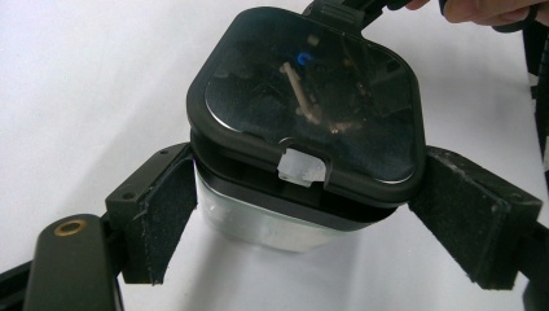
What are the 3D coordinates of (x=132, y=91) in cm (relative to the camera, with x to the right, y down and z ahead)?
(-9.3, -4.2, 18.4)

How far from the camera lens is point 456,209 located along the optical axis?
3.10 inches

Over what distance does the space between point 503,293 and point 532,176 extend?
4.02 inches

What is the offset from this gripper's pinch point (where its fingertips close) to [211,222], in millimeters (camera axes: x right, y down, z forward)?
(-43, 33, 37)

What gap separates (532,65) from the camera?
289mm

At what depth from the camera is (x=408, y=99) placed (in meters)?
0.09

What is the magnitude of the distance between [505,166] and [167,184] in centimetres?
24.9

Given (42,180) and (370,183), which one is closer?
(370,183)

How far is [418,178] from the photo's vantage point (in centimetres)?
7.8

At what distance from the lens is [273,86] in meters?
0.08

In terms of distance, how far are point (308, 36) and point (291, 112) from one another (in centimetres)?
3.1

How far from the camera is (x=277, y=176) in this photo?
0.08 metres

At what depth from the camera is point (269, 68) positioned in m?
0.08

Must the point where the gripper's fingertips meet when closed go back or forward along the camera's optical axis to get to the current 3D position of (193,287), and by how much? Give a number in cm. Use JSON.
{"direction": "forward", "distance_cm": 3.0}

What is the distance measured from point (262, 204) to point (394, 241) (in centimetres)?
12.2

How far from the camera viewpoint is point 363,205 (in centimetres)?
8.0

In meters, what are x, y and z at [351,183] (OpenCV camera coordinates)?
(0.020, 0.007, 0.073)

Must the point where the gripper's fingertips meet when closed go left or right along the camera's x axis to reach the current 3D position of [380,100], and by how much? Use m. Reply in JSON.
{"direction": "right", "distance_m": 0.023}

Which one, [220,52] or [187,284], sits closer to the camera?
[220,52]

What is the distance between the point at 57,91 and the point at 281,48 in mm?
162

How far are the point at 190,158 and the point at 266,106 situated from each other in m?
0.03

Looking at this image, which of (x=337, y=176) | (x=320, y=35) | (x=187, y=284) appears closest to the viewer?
(x=337, y=176)

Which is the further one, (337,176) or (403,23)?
(403,23)

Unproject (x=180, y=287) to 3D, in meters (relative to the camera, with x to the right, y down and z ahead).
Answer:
(-0.047, 0.066, 0.140)

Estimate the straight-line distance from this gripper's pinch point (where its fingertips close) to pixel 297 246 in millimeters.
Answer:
52

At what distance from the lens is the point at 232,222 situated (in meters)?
0.12

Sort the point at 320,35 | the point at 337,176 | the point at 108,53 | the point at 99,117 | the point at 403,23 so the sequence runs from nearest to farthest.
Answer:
the point at 337,176
the point at 320,35
the point at 99,117
the point at 108,53
the point at 403,23
